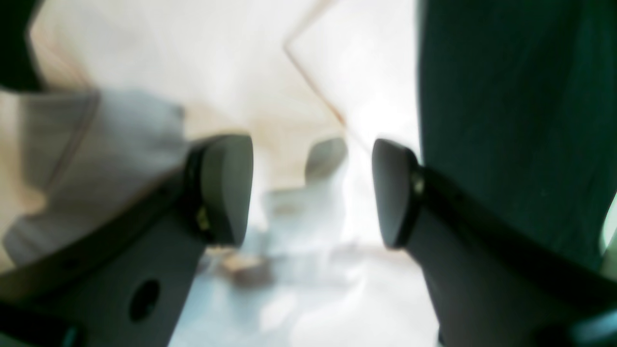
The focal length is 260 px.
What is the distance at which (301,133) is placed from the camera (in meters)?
0.16
